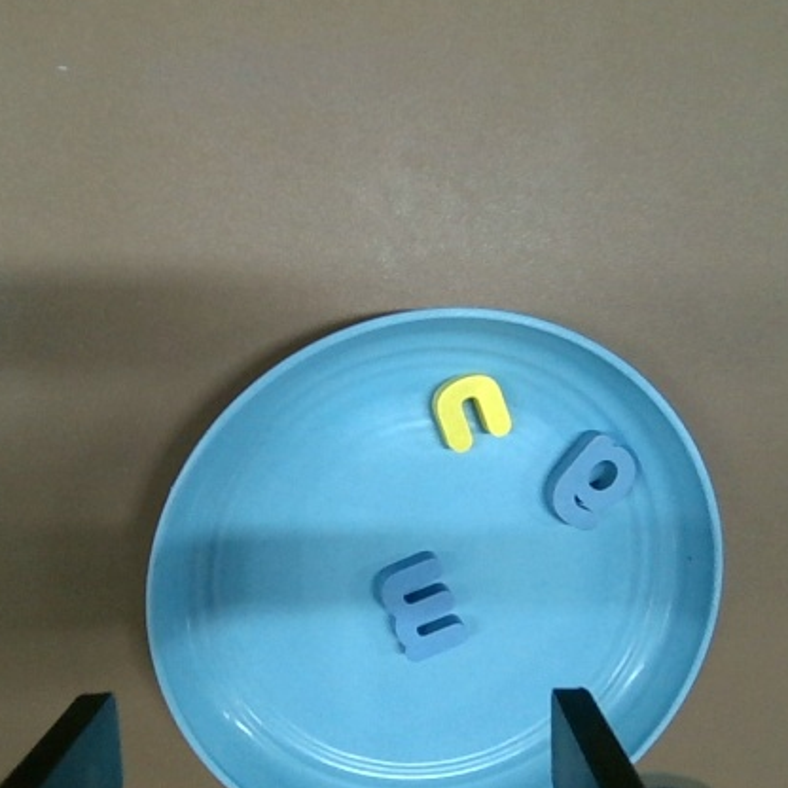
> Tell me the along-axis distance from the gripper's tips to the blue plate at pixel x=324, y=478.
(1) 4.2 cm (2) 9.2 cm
2
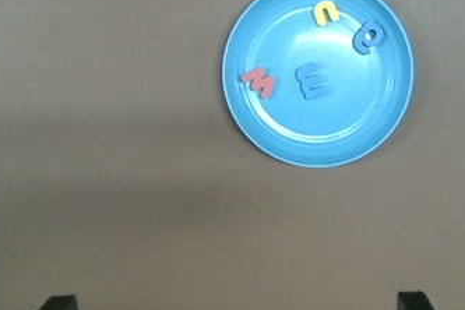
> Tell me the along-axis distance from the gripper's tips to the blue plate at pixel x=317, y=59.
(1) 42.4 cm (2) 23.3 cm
1
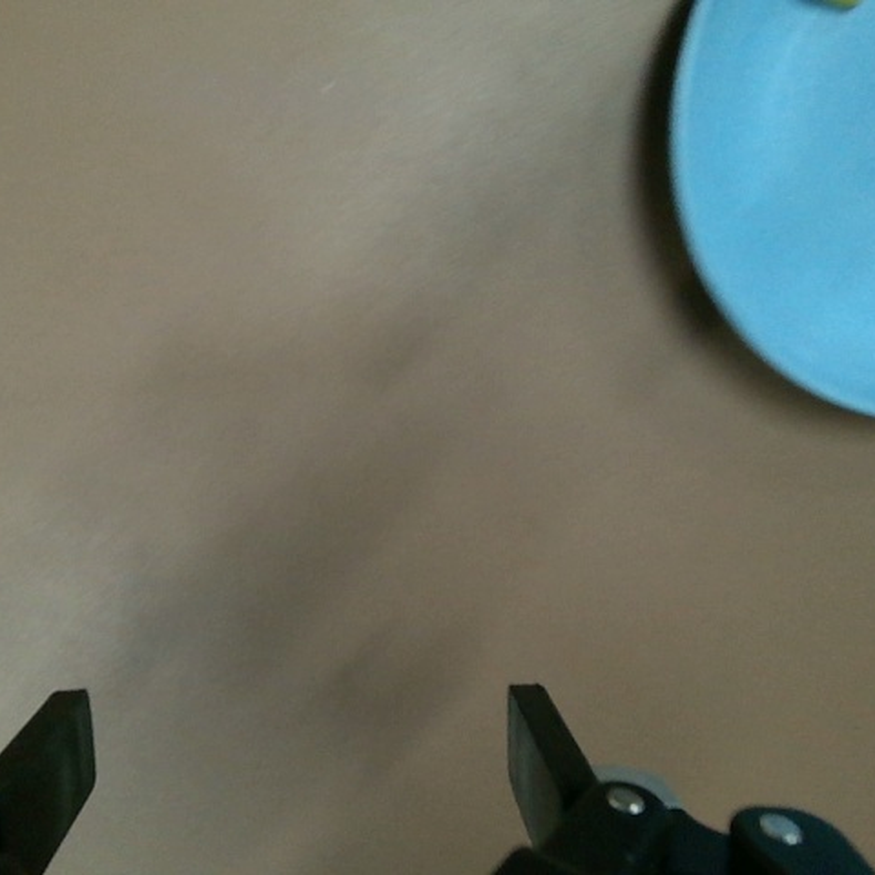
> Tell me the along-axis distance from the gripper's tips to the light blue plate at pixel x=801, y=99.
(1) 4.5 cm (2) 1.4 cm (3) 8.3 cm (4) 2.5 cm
3
